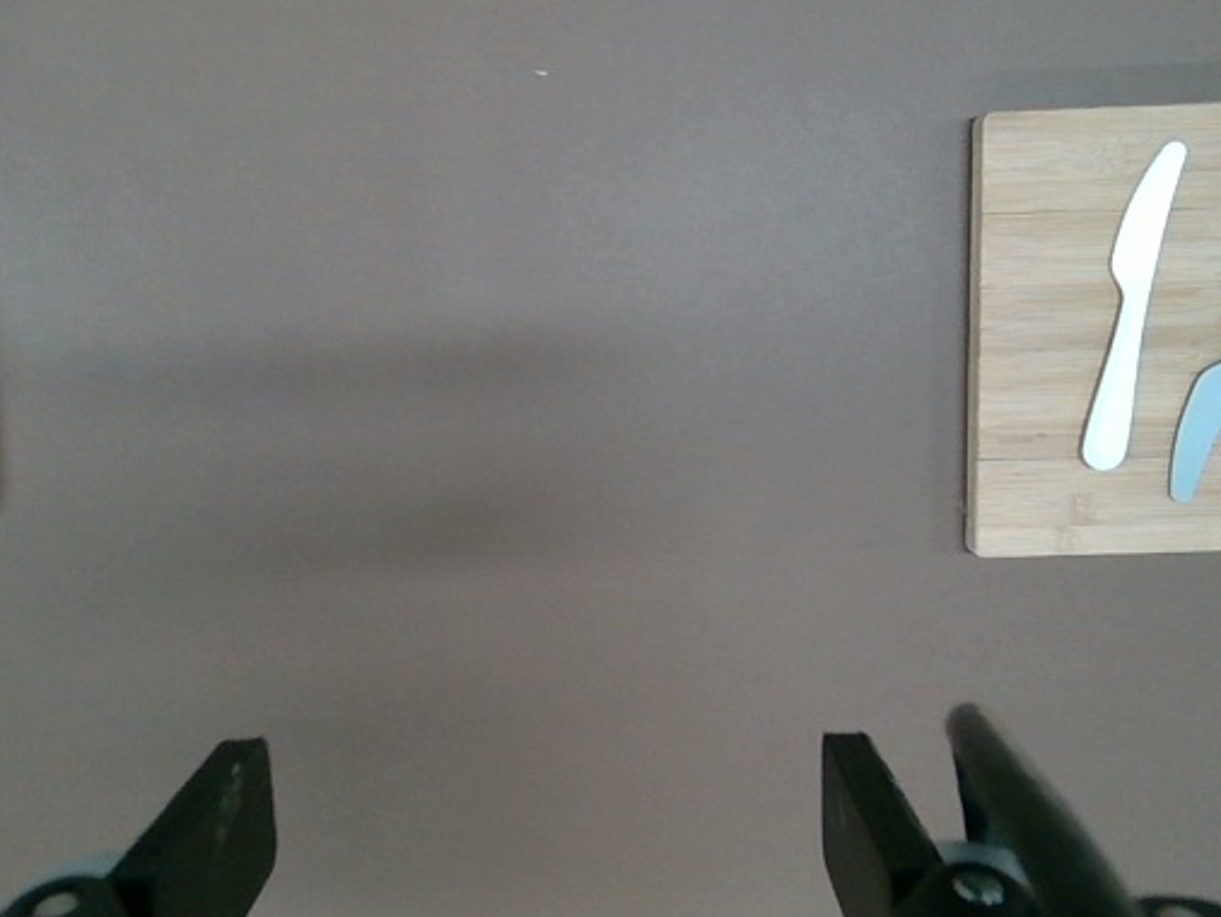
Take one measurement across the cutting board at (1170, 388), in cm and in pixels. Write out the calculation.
Physical size: about 24.0 cm
Edge pixels: (1170, 107), (1170, 551)
Apparent size = 551 - 107 = 444 px
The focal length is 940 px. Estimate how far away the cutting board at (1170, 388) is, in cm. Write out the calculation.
Depth = focal length * physical size / apparent size = 940 * 24.0 / 444 = 50.8 cm
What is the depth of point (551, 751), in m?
0.547
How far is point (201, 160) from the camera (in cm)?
50.4
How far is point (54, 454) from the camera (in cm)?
52.9
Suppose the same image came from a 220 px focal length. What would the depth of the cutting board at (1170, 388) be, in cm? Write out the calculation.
Depth = focal length * physical size / apparent size = 220 * 24.0 / 444 = 11.9 cm
